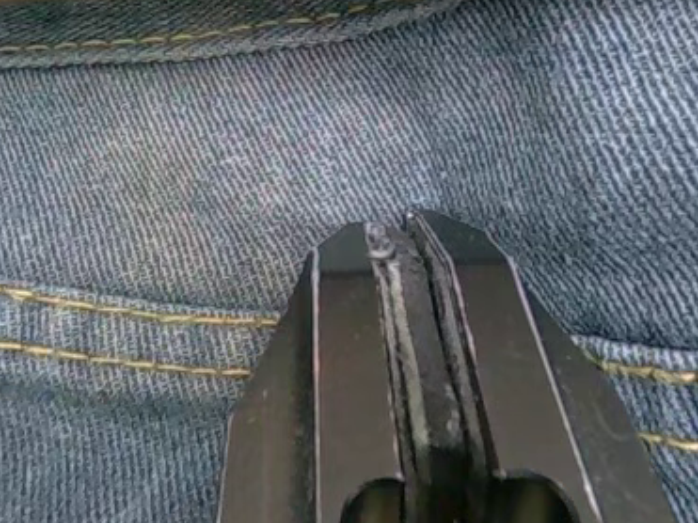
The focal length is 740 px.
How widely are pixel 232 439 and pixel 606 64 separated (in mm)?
58

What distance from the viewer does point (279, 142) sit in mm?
101

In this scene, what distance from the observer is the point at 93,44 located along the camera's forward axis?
4.16 inches

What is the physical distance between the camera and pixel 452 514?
6.6cm

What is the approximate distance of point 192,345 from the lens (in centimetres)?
9.8

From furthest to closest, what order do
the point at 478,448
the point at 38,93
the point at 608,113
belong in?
the point at 38,93 → the point at 608,113 → the point at 478,448

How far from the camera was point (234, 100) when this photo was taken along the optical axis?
0.102 metres

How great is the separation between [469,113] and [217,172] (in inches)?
1.38

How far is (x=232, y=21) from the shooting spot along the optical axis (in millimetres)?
100

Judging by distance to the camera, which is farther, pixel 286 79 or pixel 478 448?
pixel 286 79

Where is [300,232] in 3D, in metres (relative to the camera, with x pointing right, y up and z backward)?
(-0.007, 0.004, -0.100)

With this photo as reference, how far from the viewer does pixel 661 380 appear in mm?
83

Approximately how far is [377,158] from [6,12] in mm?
58

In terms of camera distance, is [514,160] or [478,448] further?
[514,160]

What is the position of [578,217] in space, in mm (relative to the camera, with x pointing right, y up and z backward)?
(27, 5, -87)

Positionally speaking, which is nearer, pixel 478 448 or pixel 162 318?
pixel 478 448

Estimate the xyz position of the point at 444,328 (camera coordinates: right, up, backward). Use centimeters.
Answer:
(0.9, -0.6, -7.3)

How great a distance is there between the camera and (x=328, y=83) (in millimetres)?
101

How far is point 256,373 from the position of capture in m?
0.067

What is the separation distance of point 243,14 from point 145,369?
0.049 m

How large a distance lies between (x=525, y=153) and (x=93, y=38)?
64 mm

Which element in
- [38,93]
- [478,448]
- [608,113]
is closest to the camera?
[478,448]
